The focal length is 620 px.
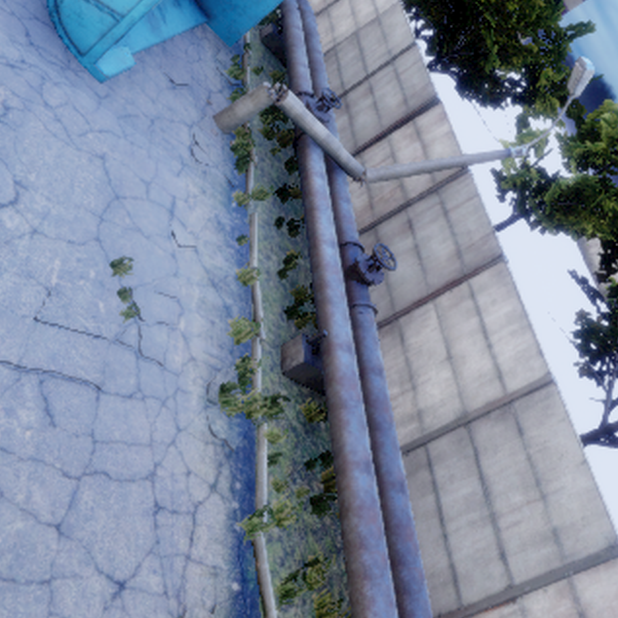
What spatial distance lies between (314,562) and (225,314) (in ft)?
12.9

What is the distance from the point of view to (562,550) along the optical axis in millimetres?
10139

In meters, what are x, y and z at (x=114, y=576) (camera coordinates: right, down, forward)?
(-1.88, 2.61, 7.49)

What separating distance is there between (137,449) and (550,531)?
6.52 meters

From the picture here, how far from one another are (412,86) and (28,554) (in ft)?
47.4

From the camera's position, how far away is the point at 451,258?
13.9m

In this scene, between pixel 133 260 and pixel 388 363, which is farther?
pixel 388 363

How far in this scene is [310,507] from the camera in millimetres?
10504

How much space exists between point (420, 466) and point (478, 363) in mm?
2215

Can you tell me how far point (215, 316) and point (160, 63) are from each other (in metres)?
5.70

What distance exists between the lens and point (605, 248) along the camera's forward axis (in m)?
14.7

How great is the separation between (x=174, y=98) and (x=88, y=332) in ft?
19.8

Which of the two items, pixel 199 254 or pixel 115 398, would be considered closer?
pixel 115 398

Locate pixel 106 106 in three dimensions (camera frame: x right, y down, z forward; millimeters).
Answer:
(-3314, -3438, 10699)

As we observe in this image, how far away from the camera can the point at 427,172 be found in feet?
48.0

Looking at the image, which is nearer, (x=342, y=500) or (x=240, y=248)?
(x=342, y=500)

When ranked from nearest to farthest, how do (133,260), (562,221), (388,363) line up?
(133,260) < (388,363) < (562,221)

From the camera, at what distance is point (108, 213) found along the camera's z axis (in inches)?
380

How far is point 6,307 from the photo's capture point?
7750 mm

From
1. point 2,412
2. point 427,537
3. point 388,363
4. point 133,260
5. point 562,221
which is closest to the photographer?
point 2,412

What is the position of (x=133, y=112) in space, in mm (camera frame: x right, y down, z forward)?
(-3031, -3526, 11244)

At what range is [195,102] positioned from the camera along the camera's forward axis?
13.2 m

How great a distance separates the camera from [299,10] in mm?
18011
